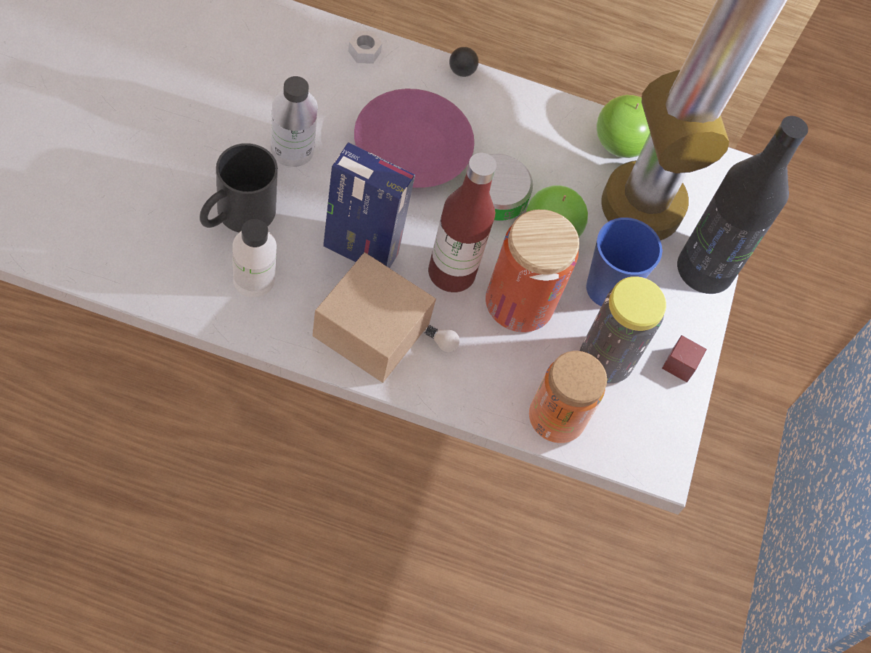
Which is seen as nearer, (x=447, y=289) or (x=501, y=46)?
(x=447, y=289)

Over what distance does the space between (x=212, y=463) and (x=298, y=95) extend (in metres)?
0.79

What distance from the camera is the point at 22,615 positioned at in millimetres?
1946

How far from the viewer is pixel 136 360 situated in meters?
2.17

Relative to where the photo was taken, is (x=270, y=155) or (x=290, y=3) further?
(x=290, y=3)

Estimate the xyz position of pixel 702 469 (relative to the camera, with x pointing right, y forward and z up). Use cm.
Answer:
(46.2, 221.4, -24.6)

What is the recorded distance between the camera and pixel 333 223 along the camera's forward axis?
1.53 m

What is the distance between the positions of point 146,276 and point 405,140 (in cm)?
38.2

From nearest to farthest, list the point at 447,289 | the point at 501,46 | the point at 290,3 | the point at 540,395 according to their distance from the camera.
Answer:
the point at 540,395 → the point at 447,289 → the point at 290,3 → the point at 501,46

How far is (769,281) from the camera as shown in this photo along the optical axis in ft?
7.93

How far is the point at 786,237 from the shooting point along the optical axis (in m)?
2.47

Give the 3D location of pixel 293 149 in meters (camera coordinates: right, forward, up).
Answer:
(-0.177, 1.597, 0.221)

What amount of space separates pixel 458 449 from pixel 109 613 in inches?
24.47

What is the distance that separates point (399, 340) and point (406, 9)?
2.625ft

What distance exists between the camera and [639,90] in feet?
6.74

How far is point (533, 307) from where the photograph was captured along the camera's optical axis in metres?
1.50

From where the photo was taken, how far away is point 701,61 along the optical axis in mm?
1389

